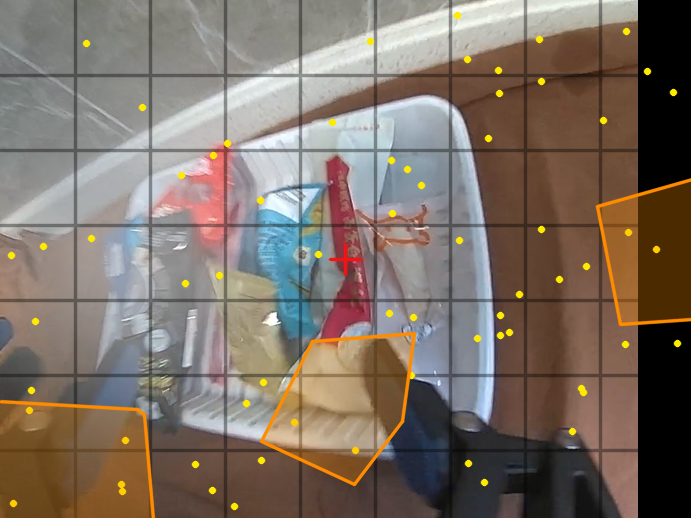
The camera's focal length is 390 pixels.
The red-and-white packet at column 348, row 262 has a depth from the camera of 196 mm.
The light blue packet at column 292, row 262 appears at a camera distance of 209 mm.
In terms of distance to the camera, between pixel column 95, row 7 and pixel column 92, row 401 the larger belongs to pixel column 95, row 7.
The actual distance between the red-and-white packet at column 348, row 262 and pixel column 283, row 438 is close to 99 mm.
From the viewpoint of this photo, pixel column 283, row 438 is 188 mm away.
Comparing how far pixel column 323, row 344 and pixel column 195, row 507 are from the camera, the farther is pixel column 195, row 507.
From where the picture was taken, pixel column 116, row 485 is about 252 mm away.
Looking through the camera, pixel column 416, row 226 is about 214 mm away.
